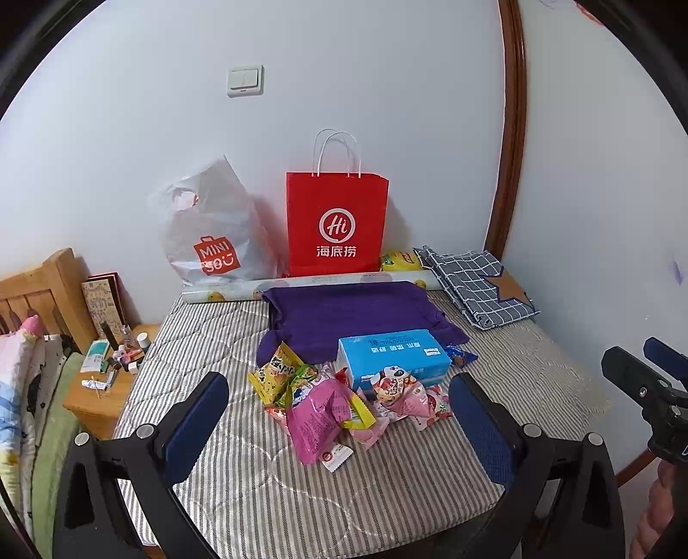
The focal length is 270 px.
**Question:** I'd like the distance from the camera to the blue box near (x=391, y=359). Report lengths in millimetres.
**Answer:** Around 359 millimetres

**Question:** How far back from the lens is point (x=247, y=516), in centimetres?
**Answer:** Around 20.0 centimetres

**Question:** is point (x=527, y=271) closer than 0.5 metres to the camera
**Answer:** No

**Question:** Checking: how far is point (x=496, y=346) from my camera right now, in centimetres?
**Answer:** Around 47.6 centimetres

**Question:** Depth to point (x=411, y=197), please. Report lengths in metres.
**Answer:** Around 0.700 metres

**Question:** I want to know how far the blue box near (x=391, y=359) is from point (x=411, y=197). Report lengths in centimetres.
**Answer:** Around 52.6 centimetres

